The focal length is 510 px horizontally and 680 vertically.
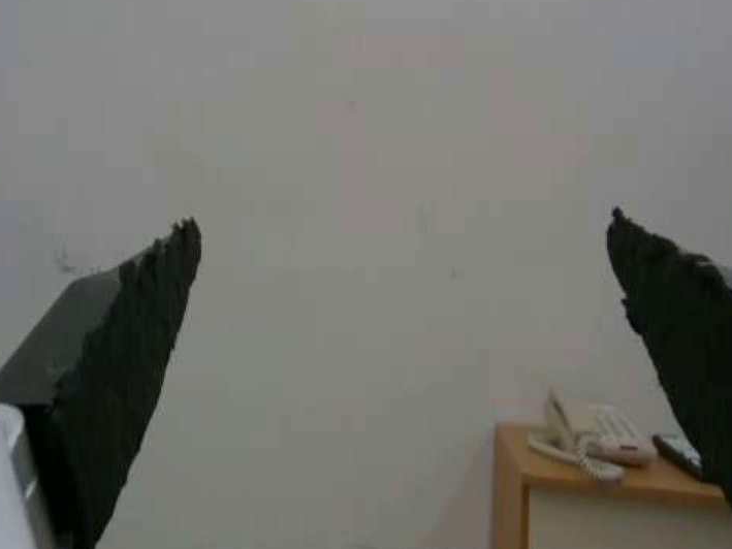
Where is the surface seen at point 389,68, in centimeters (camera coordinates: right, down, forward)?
(5.8, -36.7, 117.3)

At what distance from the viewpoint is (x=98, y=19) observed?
125.0 cm

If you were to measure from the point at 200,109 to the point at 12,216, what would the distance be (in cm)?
53.5

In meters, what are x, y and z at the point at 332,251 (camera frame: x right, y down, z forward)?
(-0.076, -0.042, 1.189)

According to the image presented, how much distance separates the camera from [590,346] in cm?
111.6

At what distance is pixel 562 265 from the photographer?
112.4cm

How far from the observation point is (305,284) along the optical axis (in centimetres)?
119.6

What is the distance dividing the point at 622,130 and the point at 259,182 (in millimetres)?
841

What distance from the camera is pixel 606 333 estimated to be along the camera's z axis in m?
1.11

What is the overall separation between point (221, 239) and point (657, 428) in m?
1.04

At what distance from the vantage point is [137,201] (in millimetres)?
1239

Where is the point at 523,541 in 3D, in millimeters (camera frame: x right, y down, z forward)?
(260, 328, 833)

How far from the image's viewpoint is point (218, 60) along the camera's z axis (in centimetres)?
121.9

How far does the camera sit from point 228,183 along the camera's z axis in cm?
121.6

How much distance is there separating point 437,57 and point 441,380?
22.25 inches

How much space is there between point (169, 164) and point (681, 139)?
3.917 ft

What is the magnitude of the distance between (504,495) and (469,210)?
1.528ft

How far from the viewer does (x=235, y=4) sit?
3.982 feet
